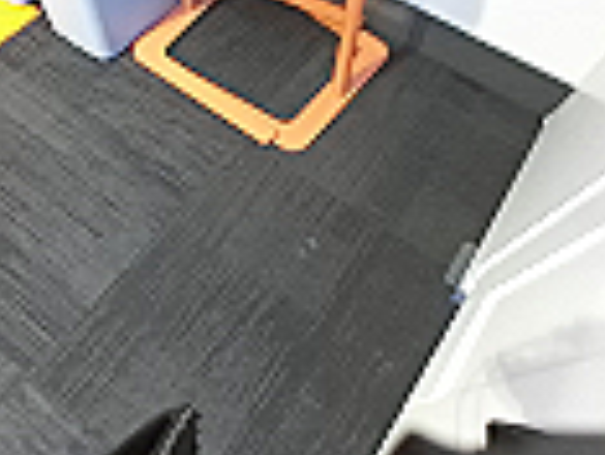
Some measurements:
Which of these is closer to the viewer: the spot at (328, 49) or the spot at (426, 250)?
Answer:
spot at (426, 250)
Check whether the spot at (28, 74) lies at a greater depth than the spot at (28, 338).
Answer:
Yes
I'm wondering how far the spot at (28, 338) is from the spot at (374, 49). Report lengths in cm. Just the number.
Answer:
99.2
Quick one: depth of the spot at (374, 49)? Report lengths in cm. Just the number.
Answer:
116.3
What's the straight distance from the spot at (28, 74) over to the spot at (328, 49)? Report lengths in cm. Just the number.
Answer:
70.3
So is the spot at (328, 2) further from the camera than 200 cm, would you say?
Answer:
No
